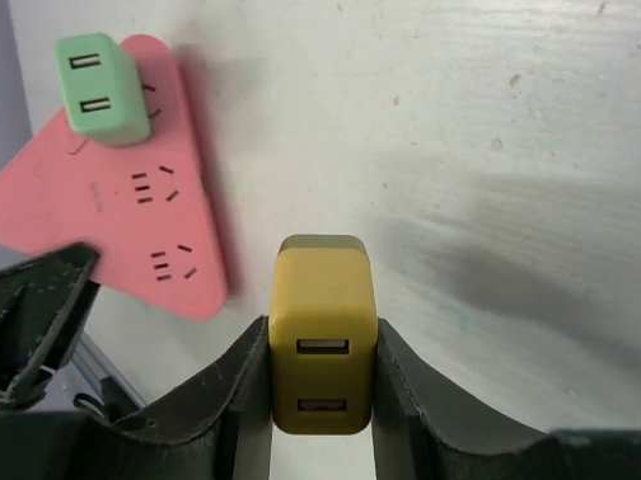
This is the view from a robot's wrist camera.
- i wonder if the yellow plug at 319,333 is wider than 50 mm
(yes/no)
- No.
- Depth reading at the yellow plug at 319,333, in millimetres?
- Approx. 118 mm.
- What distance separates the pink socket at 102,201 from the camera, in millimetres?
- Approx. 255 mm.
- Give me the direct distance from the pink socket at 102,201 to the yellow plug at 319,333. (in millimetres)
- Approx. 185 mm.
